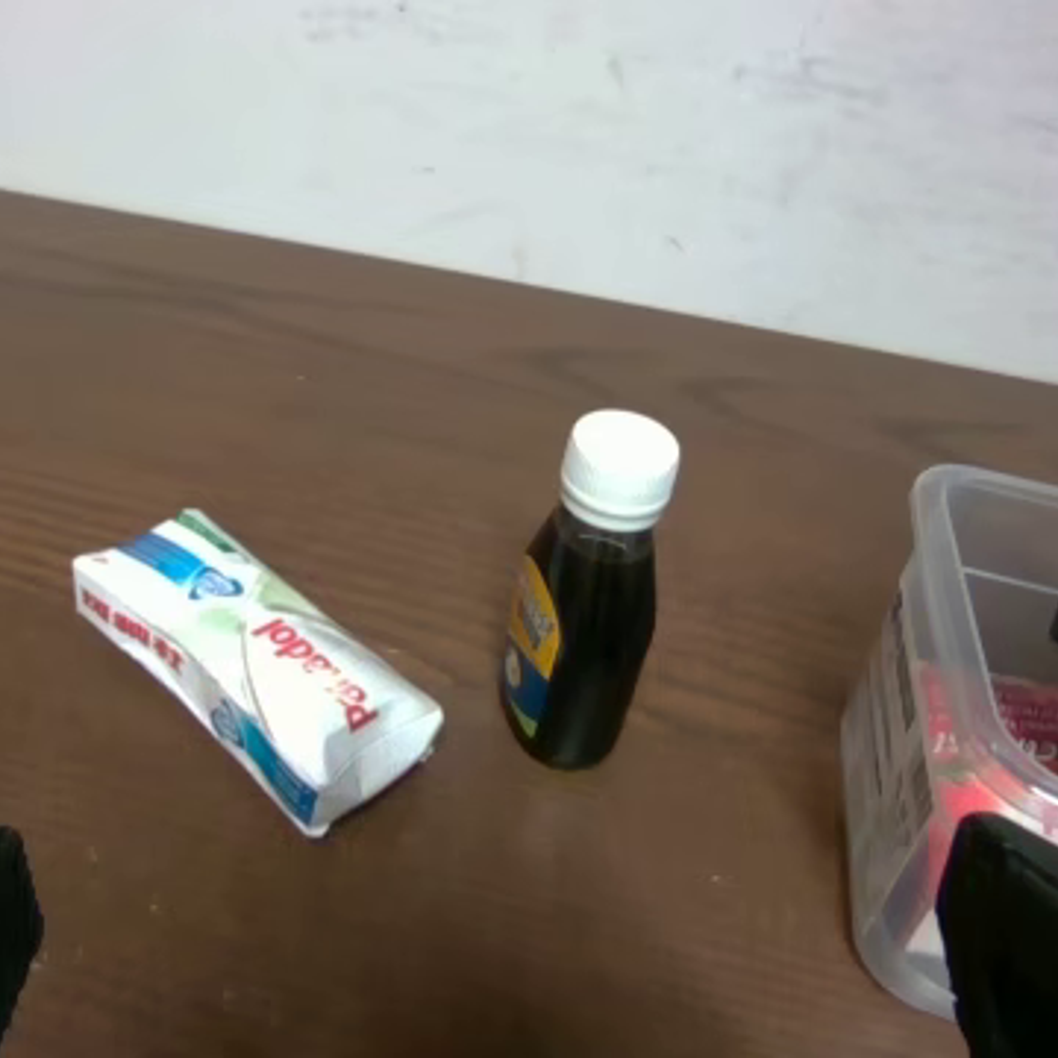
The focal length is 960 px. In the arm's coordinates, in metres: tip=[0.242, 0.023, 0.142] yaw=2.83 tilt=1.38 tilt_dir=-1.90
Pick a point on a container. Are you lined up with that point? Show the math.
Container: pixel (1018, 539)
Going straight down, the gripper lands: below the picture
Error right in the picture ≈ 0.178 m
Error up in the picture ≈ 0.174 m
Picture right, in the arm's axes = (cos(yaw), sin(yaw)) = (cos(2.83), sin(2.83)) = (-0.952, 0.307)
Picture up, in the arm's axes = (-sin(yaw), cos(yaw)) = (-0.307, -0.952)
Move = error right × picture right + error up × picture up = 0.178 × (-0.952, 0.307) + 0.174 × (-0.307, -0.952) = (-0.223, -0.111) m
Target = tip + move = (0.242, 0.023) + (-0.223, -0.111) = (0.019, -0.088) m
Distance to move = √((-0.223)² + (-0.111)²) = 0.249 m
Lined up (within 0.02 m)? 0.249 ≥ 0.02, so no
